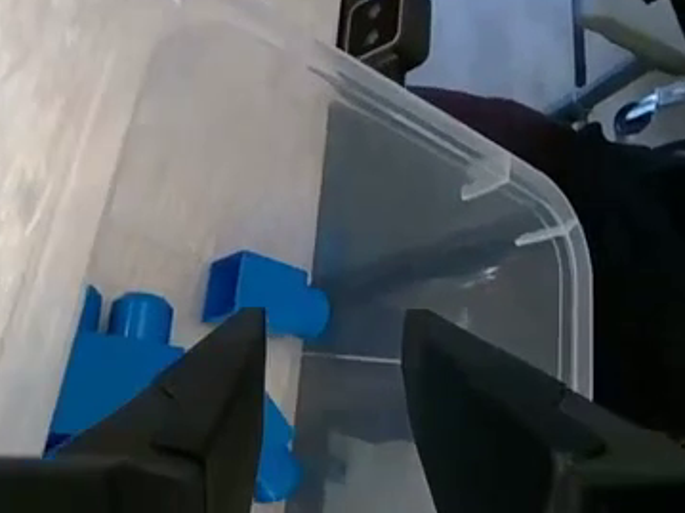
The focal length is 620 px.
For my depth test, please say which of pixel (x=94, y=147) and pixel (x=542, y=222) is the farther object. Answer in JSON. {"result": "pixel (x=542, y=222)"}
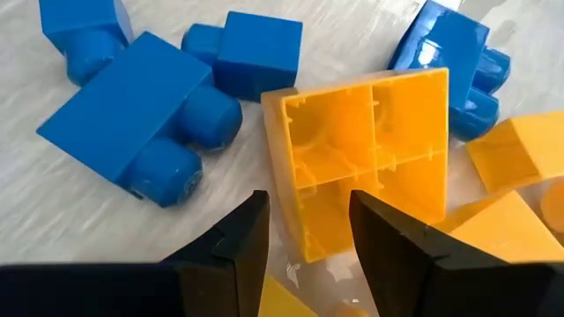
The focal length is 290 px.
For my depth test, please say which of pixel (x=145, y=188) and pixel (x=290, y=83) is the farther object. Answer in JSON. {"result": "pixel (x=290, y=83)"}
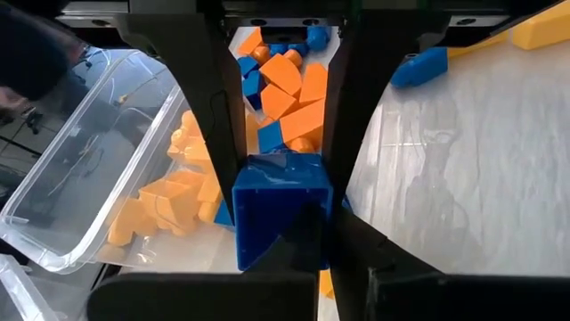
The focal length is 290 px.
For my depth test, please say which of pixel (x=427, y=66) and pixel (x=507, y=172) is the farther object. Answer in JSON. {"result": "pixel (x=427, y=66)"}
